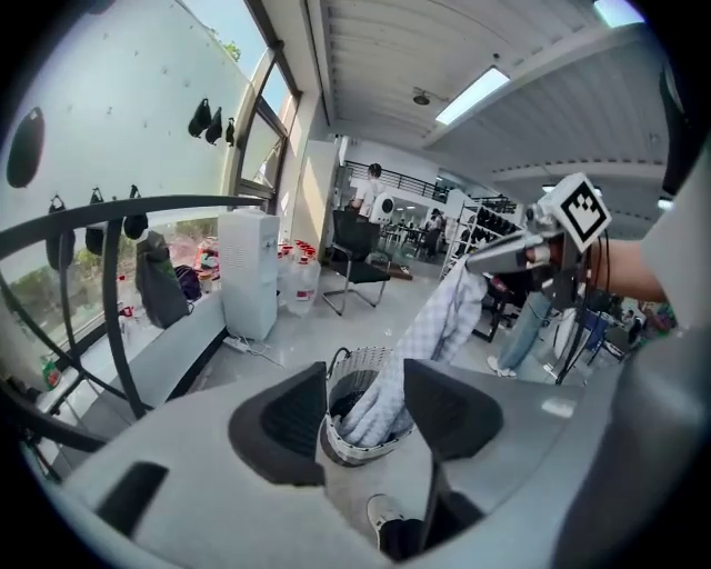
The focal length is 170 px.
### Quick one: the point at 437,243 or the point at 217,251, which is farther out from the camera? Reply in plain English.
Farther: the point at 437,243

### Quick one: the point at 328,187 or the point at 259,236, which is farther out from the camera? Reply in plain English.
Farther: the point at 328,187

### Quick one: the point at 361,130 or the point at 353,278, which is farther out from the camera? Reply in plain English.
Farther: the point at 361,130

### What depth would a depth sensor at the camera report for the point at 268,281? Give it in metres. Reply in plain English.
The point at 268,281 sits about 1.0 m away.

